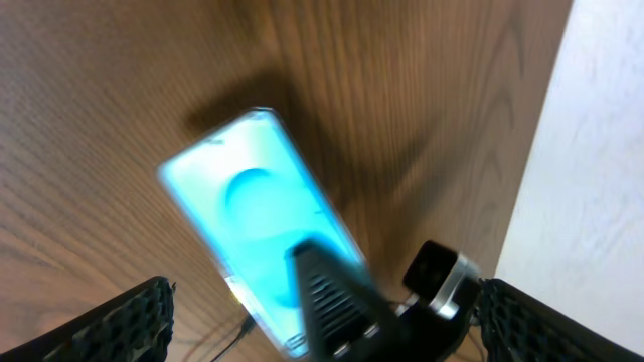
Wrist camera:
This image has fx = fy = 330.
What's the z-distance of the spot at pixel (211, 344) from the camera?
approx. 36cm
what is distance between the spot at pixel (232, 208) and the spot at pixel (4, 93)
approx. 12cm
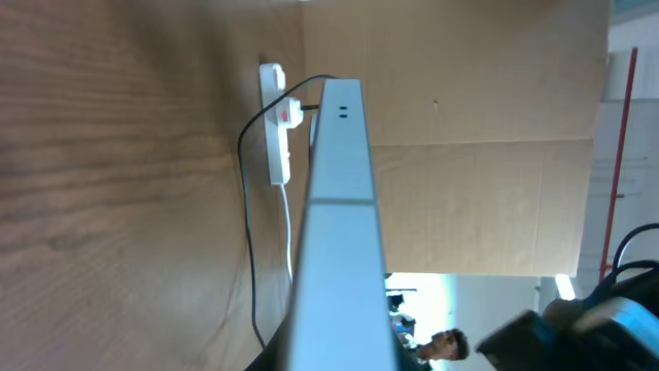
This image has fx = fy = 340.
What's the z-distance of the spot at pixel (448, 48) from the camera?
approx. 89cm
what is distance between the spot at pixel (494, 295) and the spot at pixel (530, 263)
approx. 296cm
